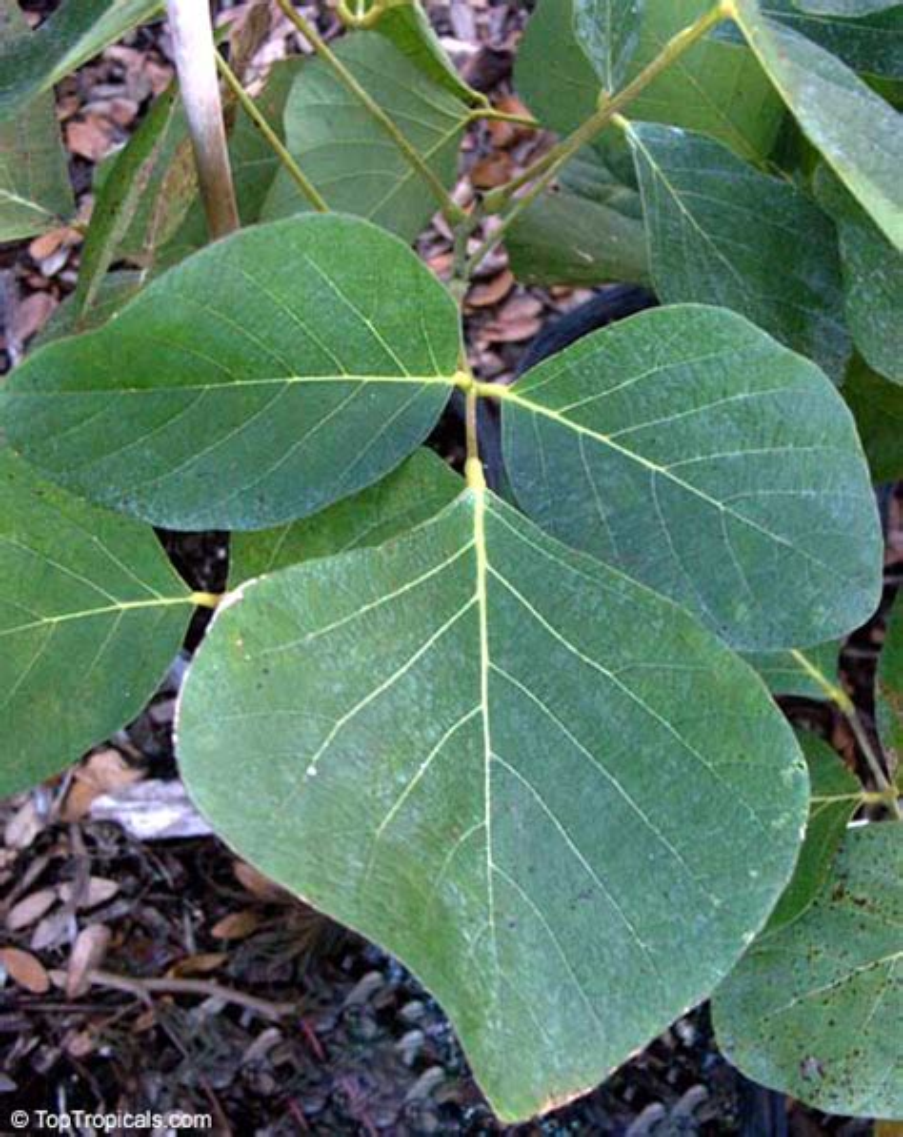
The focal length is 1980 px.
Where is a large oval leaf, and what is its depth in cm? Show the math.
Pixel: (503, 783)
Opposite edges: (235, 600), (738, 949)
Apparent size = √((738 − 235)² + (949 − 600)²) = 612 px
Real size ≈ 14.9 cm
Depth = focal length × real size ÷ apparent size = 1980 × 14.9 ÷ 612 = 48.2 cm
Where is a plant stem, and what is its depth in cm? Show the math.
Pixel: (271, 136)
Opposite edges: (218, 52), (324, 212)
Apparent size = √((324 − 218)² + (212 − 52)²) = 192 px
Real size ≈ 5.8 cm
Depth = focal length × real size ÷ apparent size = 1980 × 5.8 ÷ 192 = 59.8 cm
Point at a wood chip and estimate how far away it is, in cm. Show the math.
Pixel: (86, 958)
Opposite edges: (69, 997), (100, 924)
Apparent size = √((100 − 69)² + (997 − 924)²) = 79 px
Real size ≈ 3.3 cm
Depth = focal length × real size ÷ apparent size = 1980 × 3.3 ÷ 79 = 82.7 cm
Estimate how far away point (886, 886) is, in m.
0.599
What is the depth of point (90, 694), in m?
0.555
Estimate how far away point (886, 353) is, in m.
0.529
